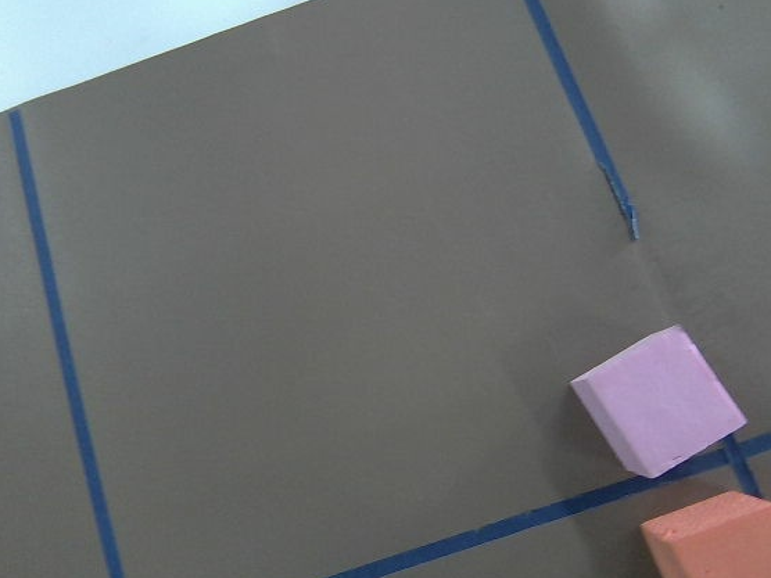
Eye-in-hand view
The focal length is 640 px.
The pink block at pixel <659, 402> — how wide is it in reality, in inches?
2.8 inches

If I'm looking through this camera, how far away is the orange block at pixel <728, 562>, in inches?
13.2 inches

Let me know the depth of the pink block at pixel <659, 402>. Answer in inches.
14.0 inches

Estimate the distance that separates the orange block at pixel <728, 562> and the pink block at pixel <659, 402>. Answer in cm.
8.8 centimeters

